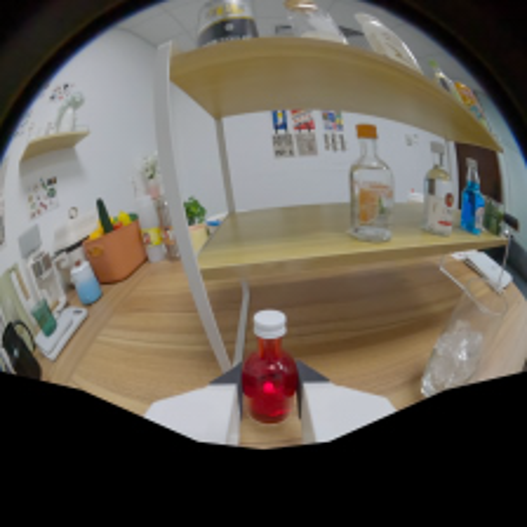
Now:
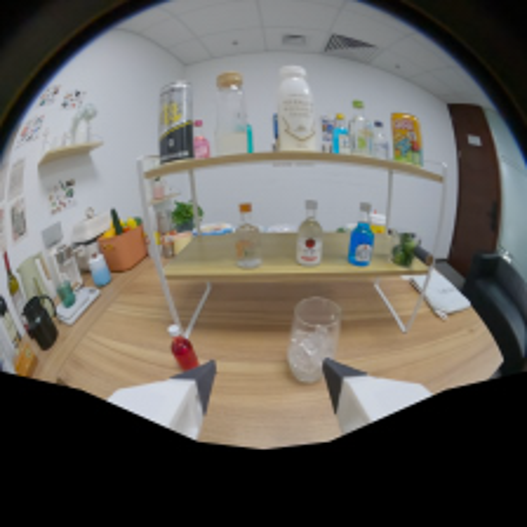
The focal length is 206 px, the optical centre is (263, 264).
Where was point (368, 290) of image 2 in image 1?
[437, 274]
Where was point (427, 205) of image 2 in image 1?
hidden
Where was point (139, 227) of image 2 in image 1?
[134, 222]
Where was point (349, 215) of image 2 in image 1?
hidden
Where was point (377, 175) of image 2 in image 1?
hidden
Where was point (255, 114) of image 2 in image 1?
hidden
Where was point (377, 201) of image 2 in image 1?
hidden
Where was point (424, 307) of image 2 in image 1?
[485, 285]
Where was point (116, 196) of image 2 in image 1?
[105, 196]
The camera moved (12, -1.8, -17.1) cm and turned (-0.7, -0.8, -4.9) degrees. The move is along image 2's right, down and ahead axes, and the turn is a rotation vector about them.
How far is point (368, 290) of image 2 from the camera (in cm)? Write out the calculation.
In image 1: (437, 274)
Lens distortion: too large to triangulate
Depth by eye ≈ 51.3 cm
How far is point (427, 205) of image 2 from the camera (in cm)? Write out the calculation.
In image 1: hidden, so can't triangulate
Depth by eye ≈ 187.3 cm
